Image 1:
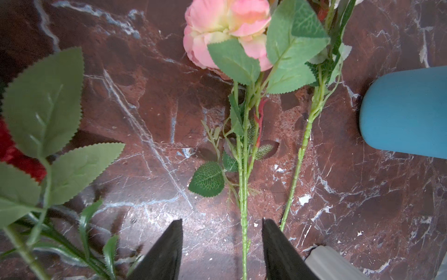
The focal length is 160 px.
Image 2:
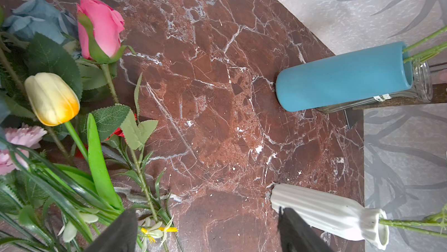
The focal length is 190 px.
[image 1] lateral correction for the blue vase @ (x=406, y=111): right
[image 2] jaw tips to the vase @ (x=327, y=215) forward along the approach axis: 141 mm
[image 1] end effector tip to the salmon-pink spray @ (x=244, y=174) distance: 69 mm
